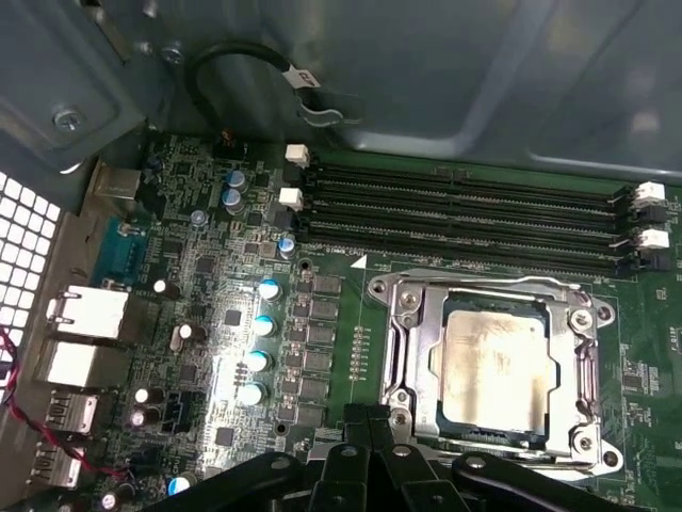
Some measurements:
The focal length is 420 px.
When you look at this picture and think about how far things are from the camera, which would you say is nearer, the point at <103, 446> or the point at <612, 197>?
The point at <103, 446>.
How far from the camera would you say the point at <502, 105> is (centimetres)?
About 15.7 cm.
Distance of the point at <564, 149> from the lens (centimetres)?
About 17.8 cm.
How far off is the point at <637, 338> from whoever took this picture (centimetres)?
About 17.2 cm.
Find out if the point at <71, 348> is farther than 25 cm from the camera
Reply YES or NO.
NO.
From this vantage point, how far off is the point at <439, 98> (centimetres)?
About 16.0 cm.
